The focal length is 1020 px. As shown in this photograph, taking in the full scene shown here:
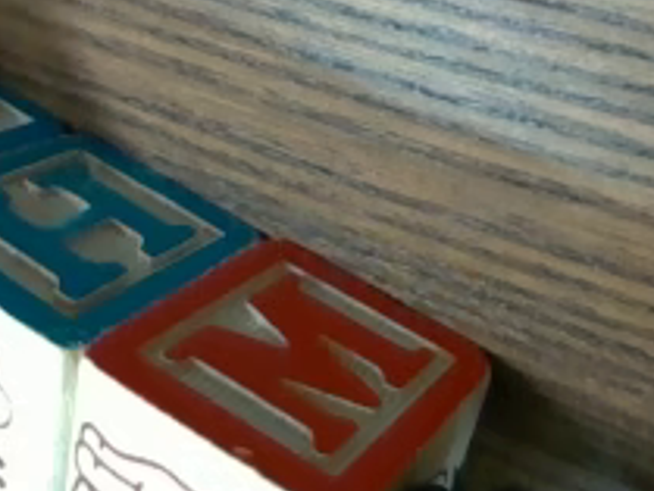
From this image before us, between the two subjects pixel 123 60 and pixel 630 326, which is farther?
pixel 123 60

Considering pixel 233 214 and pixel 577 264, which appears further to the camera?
pixel 233 214

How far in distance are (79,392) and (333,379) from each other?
0.023 meters

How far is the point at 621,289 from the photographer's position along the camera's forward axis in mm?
95

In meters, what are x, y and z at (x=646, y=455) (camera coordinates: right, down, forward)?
(0.032, 0.021, 0.100)

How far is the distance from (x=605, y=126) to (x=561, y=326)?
0.022m

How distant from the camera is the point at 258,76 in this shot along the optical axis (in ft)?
0.363

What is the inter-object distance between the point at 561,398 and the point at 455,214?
0.86 inches

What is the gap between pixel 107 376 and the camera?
0.316 feet

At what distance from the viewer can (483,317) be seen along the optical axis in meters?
0.105

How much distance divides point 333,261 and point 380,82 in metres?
0.022

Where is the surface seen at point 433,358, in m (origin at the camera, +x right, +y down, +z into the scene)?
(0.011, 0.011, 0.104)

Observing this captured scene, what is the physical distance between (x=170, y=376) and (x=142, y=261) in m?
0.018

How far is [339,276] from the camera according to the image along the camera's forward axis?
11.2 cm

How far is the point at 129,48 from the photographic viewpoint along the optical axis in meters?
0.120

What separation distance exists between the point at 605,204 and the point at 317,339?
32 mm

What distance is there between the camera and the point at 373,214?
4.26 inches

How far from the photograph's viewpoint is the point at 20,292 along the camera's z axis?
0.104m

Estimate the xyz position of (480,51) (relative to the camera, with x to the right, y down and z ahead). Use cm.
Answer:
(1.5, -1.8, 9.4)

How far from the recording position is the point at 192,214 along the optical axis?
0.388 ft
